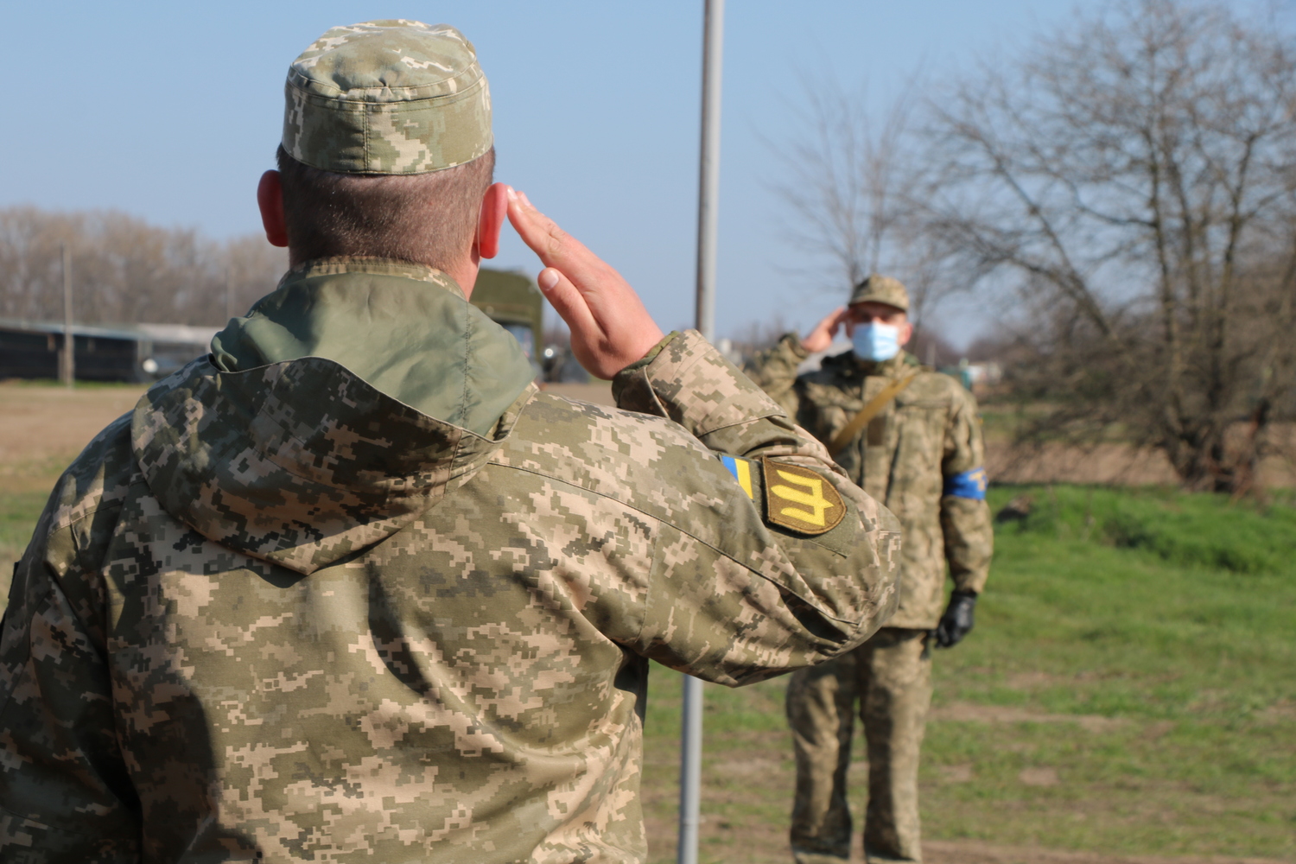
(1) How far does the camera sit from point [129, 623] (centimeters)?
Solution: About 159.3 centimeters from the camera.
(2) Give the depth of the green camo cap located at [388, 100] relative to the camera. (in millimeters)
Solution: That's 1602 millimeters.
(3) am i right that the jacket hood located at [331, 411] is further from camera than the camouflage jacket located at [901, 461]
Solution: no
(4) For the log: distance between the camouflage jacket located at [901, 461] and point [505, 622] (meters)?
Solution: It comes to 2.653 meters.
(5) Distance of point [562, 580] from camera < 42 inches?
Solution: no
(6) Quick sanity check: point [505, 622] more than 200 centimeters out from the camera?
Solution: no
